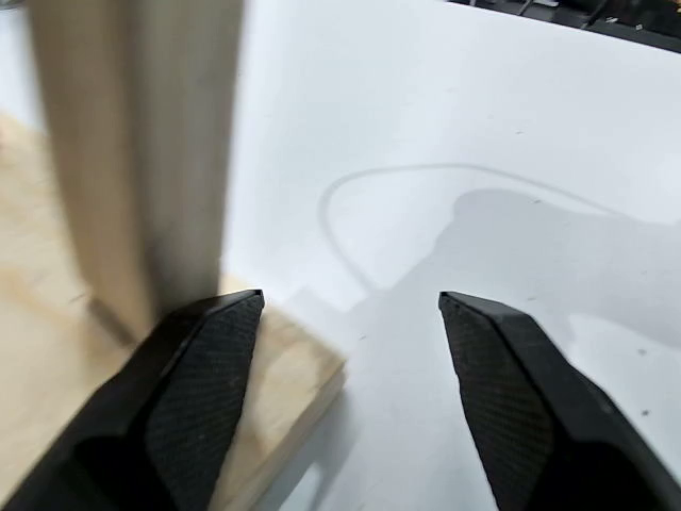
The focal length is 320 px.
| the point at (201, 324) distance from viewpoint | 65 mm |
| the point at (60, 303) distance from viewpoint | 96 mm |
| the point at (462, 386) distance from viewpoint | 86 mm |
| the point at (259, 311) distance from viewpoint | 96 mm |
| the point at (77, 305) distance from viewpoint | 96 mm |
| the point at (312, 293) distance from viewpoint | 145 mm |
